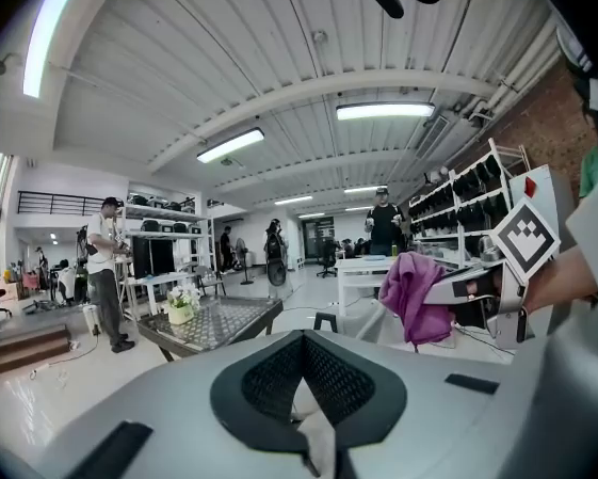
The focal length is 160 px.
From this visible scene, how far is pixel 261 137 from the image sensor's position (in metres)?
2.014

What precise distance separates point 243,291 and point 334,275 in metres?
2.874

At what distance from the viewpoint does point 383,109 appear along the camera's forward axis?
151.8cm

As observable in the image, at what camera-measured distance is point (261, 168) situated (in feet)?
12.029

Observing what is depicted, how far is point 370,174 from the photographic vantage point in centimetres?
427.3

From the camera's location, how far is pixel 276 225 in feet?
9.582

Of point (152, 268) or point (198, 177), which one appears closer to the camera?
point (152, 268)

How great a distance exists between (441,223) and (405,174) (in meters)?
2.433

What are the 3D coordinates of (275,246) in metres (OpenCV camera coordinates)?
(-0.403, 0.127, 2.753)

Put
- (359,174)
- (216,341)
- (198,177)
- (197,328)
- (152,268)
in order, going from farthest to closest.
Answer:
(359,174), (198,177), (152,268), (197,328), (216,341)

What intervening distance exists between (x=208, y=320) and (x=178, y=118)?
2689mm

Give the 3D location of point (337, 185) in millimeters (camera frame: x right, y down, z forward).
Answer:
(1231, -1768, 5036)

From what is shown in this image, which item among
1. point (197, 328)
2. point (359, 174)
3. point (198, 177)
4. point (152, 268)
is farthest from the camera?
point (359, 174)

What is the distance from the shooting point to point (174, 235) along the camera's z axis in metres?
2.666

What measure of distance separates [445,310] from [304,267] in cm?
586.0

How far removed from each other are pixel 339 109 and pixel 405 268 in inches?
84.43

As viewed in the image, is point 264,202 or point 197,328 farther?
point 264,202

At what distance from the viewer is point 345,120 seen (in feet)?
7.277

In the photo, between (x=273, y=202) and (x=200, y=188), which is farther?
(x=273, y=202)

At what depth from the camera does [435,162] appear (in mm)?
3063

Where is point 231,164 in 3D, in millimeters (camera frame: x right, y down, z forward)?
(-1188, -1337, 2641)

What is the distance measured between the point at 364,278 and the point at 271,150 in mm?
2868

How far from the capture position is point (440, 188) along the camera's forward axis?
7.478ft
